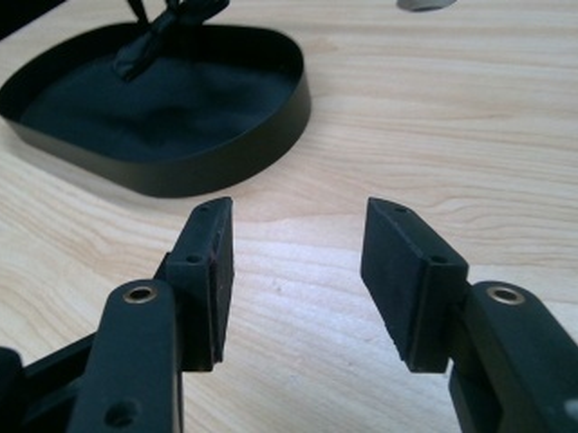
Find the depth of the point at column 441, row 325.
78 millimeters
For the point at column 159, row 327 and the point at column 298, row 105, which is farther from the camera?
The point at column 298, row 105
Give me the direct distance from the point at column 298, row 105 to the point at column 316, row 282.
114 millimeters
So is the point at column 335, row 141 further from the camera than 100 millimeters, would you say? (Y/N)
Y
